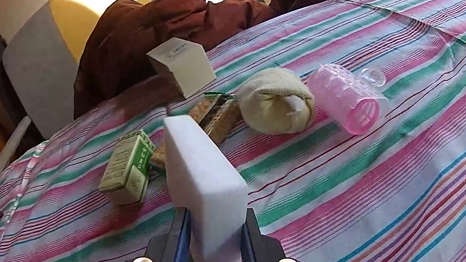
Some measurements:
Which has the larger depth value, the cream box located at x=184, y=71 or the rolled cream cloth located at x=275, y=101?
The cream box
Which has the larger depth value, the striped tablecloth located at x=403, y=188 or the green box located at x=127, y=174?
The green box
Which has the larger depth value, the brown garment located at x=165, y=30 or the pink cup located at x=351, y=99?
The brown garment
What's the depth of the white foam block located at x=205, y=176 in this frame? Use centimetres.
10.5 centimetres
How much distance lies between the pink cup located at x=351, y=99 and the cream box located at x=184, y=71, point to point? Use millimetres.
190 millimetres
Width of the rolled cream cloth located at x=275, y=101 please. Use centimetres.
5.4 centimetres
